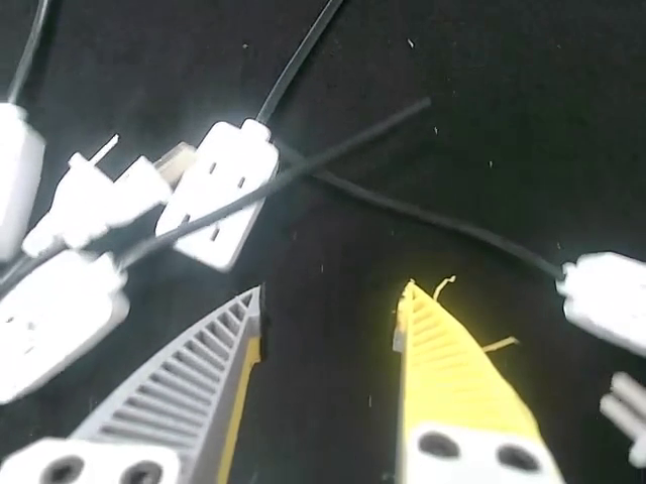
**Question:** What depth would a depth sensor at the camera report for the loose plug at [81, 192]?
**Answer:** 168 mm.

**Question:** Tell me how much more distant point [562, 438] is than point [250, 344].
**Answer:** 75 mm.

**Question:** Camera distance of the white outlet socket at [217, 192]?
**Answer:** 170 mm.

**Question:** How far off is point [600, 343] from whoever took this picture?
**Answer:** 195 mm.

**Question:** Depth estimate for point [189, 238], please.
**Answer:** 168 mm.

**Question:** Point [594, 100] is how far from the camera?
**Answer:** 214 mm.

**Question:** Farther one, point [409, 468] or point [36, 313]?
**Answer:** Point [36, 313].

